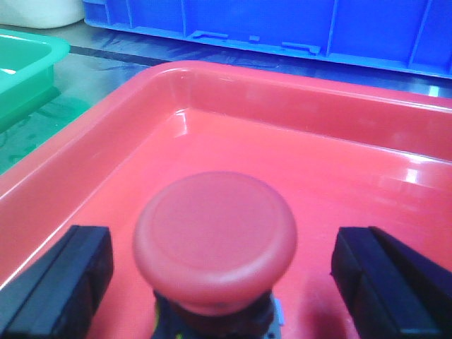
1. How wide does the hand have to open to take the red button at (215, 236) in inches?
That'd be about 1.4 inches.
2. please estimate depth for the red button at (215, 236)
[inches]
About 3.0 inches.
